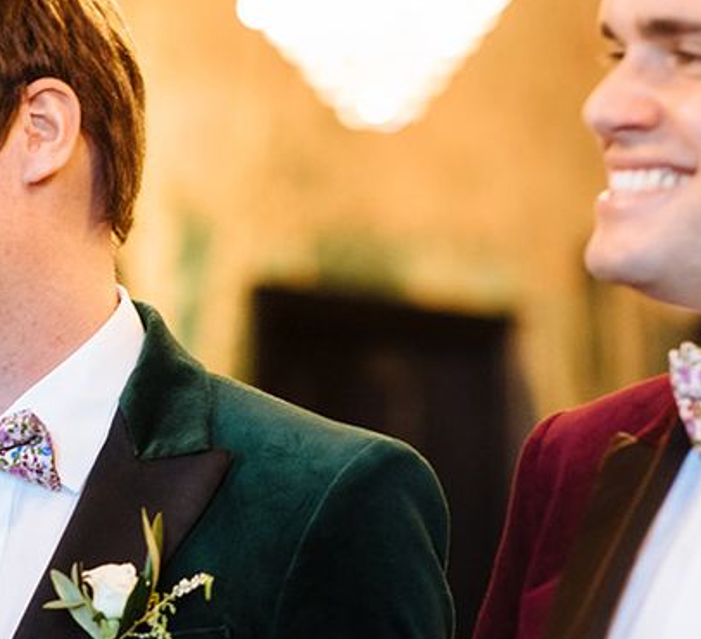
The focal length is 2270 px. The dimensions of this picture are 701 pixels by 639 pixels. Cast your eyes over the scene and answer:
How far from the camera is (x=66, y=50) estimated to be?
295 cm

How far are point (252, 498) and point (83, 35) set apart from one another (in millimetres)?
696

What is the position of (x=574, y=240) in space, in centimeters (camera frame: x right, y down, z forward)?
(110, -39, 1127)

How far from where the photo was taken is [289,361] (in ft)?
31.9

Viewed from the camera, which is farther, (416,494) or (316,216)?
(316,216)

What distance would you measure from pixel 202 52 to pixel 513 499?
6922mm

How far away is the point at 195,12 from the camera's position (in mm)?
9075

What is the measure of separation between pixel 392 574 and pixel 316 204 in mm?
7150

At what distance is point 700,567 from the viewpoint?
206 centimetres

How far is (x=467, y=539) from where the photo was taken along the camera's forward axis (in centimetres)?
1061

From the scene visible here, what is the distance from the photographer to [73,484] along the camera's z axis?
2791mm

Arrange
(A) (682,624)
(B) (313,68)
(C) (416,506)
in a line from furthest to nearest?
(B) (313,68) > (C) (416,506) > (A) (682,624)

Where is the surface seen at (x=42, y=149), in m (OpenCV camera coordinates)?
(-0.39, -0.22, 2.89)

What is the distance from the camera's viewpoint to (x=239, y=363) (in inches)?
365

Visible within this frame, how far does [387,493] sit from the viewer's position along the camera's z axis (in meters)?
2.67

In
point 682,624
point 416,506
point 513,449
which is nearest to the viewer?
point 682,624

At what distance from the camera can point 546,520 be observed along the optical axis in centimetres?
225

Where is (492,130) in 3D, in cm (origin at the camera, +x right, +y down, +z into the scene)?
(67, -89, 1076)

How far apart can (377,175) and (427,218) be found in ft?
1.39

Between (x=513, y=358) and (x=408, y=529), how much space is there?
27.0 feet

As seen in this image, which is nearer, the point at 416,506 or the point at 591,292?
the point at 416,506

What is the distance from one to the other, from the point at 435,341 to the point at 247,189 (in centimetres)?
165

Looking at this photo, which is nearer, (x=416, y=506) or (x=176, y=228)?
(x=416, y=506)
